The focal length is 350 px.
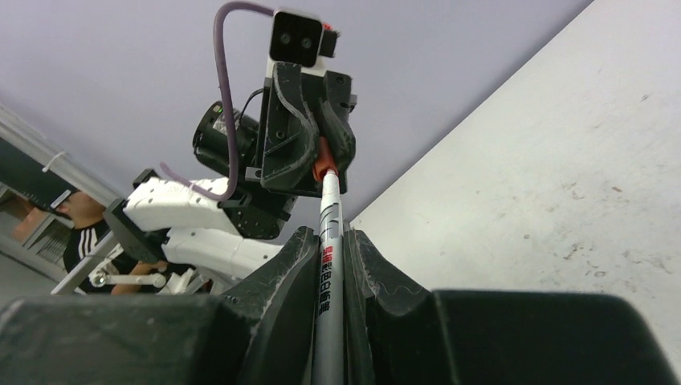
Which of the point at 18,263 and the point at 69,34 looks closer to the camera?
the point at 69,34

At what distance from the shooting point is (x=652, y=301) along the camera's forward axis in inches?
11.96

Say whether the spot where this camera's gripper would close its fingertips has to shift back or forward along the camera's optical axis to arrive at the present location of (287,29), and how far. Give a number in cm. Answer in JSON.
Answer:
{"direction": "forward", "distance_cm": 13.6}

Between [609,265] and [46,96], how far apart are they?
91.9 cm

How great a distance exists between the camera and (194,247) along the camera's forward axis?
51.8cm

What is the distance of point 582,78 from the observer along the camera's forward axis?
56.6 centimetres

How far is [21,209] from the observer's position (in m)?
2.684

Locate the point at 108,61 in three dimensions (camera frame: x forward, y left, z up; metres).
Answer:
(0.640, 0.427, 0.243)

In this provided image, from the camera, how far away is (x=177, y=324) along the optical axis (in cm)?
3.0

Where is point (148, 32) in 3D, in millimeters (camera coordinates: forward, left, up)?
(628, 345, 291)

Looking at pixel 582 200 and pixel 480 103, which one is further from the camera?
pixel 480 103

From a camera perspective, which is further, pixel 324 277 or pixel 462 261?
pixel 462 261

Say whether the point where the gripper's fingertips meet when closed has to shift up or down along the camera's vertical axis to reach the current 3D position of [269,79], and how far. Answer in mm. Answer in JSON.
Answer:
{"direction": "up", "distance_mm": 111}

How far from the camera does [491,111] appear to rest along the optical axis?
697mm

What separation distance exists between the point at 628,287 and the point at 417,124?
0.514 m

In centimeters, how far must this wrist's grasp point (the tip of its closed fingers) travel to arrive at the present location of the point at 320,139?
7.3

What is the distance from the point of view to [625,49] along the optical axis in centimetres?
53.9

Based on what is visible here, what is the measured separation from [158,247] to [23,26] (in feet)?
1.555

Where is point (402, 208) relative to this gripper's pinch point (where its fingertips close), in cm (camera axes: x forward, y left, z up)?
(54.5, -13.2, -1.6)

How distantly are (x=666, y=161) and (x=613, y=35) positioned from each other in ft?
1.065

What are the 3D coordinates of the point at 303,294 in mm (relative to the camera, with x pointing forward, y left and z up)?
(77, 8, -23)

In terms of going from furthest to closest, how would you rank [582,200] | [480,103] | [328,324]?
1. [480,103]
2. [582,200]
3. [328,324]

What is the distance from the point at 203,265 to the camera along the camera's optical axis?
1.761ft

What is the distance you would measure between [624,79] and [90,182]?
968mm

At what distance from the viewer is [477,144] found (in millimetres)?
657

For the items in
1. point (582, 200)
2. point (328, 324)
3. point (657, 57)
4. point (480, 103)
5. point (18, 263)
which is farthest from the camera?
point (18, 263)

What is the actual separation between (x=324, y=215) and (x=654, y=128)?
47.2 centimetres
